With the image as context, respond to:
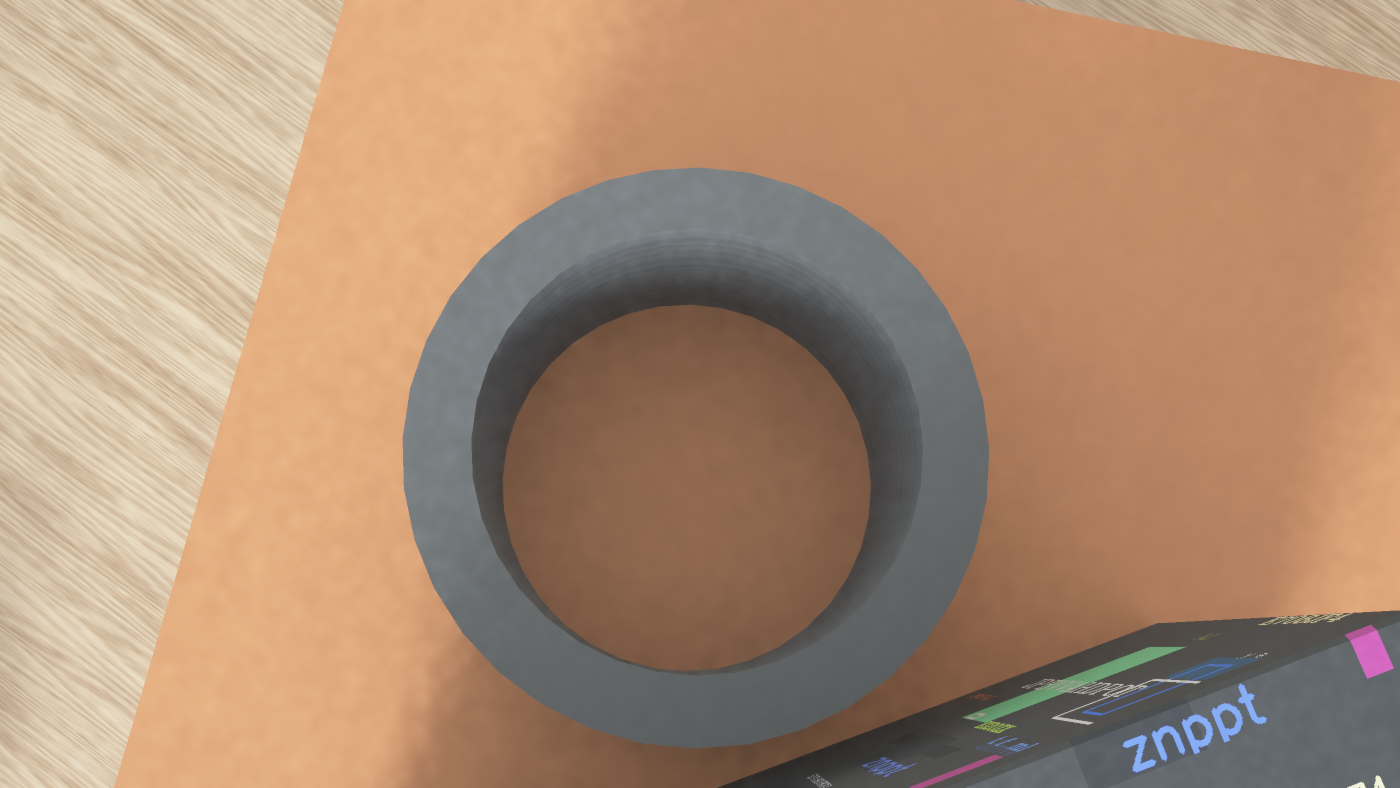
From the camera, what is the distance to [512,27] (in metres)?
0.272

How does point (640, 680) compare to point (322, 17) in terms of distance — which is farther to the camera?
point (322, 17)

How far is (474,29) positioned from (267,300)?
7.5 cm

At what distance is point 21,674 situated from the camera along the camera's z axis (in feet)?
2.203

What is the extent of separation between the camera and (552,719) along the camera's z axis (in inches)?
9.54

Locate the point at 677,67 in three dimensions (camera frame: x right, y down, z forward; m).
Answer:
(-0.005, -0.072, 0.272)

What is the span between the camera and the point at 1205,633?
0.214 meters

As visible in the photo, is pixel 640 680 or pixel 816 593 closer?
pixel 640 680

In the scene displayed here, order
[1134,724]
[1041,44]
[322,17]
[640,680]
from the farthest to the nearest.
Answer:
[322,17]
[1041,44]
[640,680]
[1134,724]

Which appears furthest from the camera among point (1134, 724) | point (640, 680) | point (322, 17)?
point (322, 17)

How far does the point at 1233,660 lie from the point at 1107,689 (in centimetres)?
2.1

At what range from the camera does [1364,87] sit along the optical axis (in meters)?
0.279

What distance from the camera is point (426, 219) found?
0.860 feet

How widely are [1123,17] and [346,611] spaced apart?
700 millimetres

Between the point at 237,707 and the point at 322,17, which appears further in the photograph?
the point at 322,17

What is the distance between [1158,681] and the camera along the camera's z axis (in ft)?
0.600

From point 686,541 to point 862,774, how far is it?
70 millimetres

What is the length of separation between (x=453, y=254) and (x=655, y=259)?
0.055 m

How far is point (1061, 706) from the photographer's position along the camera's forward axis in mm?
191

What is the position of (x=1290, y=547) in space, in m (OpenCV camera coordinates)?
(0.123, 0.032, 0.257)

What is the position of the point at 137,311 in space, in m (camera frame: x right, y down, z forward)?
(-0.328, -0.048, 0.716)

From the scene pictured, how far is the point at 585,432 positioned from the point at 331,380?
5.4 cm

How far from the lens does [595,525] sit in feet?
0.822
